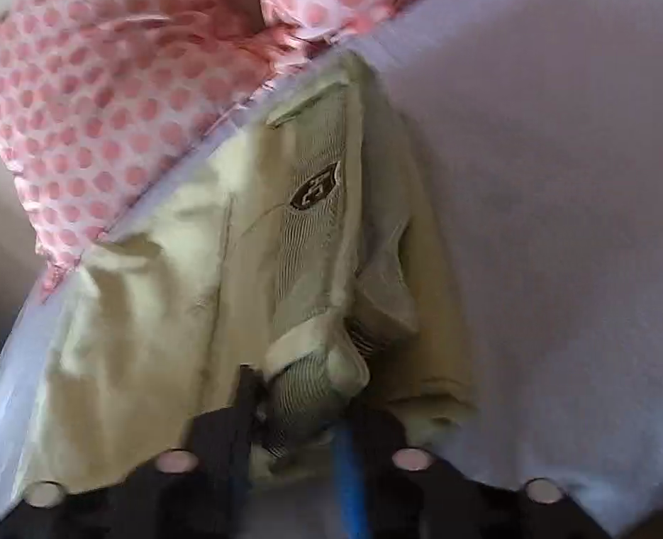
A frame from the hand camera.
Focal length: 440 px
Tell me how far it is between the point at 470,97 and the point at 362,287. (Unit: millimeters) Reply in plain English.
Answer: About 155 mm apart.
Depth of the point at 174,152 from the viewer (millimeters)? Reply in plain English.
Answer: Somewhere near 491 mm.
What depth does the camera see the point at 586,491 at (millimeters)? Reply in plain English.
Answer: Depth: 89 mm.
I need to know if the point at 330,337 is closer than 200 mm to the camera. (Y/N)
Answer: Y
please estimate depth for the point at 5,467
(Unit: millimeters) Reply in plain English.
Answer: Roughly 316 mm from the viewpoint.
